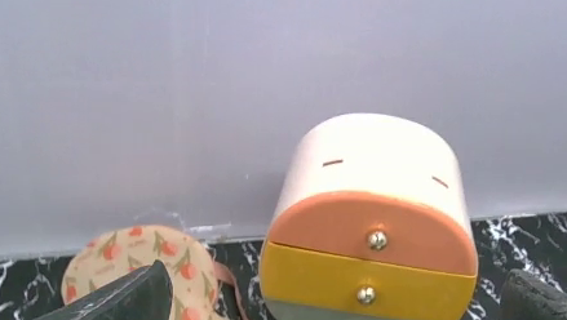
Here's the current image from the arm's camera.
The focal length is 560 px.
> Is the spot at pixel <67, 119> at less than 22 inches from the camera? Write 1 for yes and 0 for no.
0
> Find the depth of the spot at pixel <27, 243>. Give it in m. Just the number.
0.778
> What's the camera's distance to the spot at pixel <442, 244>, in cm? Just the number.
53.6
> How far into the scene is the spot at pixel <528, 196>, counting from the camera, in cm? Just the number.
93.9
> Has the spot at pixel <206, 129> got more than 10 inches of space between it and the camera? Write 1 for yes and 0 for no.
1
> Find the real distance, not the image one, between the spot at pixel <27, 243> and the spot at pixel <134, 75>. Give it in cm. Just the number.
28.5
